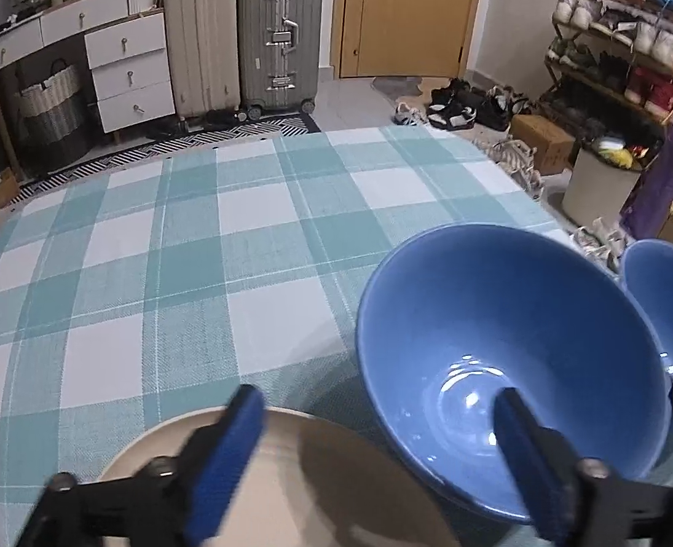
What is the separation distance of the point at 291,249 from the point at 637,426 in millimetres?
309

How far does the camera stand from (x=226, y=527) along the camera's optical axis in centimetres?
17.0

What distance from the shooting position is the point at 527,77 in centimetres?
187.8

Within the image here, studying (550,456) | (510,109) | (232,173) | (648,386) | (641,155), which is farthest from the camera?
(510,109)

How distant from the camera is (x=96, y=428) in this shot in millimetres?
214

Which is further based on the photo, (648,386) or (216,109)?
(216,109)

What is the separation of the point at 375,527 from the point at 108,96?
1.832 metres

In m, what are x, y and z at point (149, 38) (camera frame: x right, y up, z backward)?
(-0.834, 1.000, -1.216)

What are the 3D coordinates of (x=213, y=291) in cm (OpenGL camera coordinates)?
(-10.6, -1.4, -30.9)

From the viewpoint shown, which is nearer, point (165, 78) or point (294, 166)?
point (294, 166)

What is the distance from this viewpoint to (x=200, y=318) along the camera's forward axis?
288 millimetres

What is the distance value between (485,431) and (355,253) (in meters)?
0.198

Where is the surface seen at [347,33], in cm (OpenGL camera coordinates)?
(2.6, 148.3, -196.5)

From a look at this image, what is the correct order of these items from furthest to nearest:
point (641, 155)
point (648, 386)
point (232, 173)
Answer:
point (641, 155)
point (232, 173)
point (648, 386)

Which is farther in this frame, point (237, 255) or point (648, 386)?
point (237, 255)

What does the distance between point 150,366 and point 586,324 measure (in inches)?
12.17

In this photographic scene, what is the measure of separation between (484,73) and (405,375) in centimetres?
280.0

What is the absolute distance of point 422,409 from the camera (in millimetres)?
200

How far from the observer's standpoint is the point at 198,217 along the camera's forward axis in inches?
15.08

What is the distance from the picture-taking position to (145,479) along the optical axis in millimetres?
67

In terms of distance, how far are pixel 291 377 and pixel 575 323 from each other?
19.7 centimetres

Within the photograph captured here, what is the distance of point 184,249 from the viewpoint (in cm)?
34.7

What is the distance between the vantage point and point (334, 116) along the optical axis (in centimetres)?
176.1
